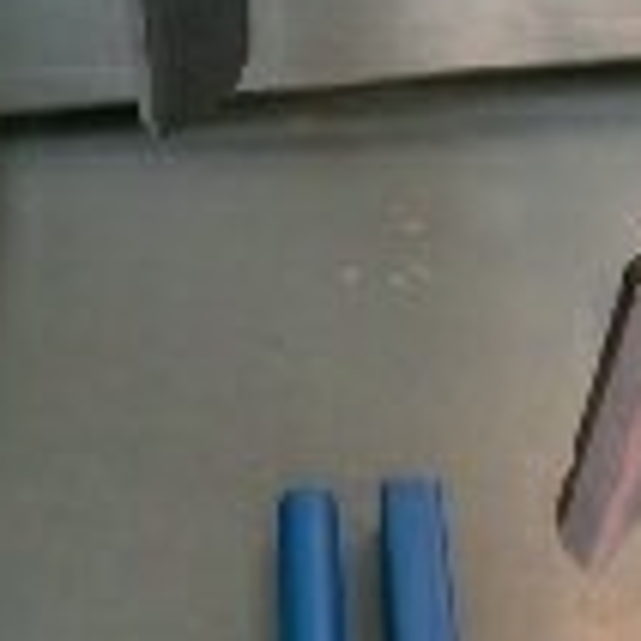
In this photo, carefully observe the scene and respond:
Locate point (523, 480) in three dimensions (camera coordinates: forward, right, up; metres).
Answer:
(0.243, 0.052, -0.031)

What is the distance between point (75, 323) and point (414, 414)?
0.324ft

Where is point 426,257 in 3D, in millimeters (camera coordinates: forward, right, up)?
(284, 31, 14)

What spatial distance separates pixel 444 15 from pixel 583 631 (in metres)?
0.158

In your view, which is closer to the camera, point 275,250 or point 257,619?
point 257,619

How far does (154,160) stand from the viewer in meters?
0.308

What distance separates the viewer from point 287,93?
312 mm

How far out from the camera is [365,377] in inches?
10.28

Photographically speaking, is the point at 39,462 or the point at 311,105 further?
the point at 311,105

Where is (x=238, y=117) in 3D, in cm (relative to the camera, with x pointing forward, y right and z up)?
(31.8, -2.7, 4.9)

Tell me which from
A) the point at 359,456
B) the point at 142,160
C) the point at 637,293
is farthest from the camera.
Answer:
the point at 142,160

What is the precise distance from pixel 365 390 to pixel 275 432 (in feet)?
0.087

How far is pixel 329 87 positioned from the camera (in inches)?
12.20

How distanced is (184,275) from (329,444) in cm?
6.4

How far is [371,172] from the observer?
303mm

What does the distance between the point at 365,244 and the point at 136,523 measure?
0.313ft

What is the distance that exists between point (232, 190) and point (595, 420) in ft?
0.631

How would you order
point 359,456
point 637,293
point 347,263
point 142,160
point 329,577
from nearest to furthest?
point 637,293 → point 329,577 → point 359,456 → point 347,263 → point 142,160

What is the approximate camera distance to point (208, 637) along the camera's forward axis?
22.1 cm

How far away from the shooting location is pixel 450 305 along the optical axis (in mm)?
274

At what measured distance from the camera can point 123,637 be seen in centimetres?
22.1

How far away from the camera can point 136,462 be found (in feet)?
0.814

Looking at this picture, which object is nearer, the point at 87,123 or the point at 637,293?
the point at 637,293
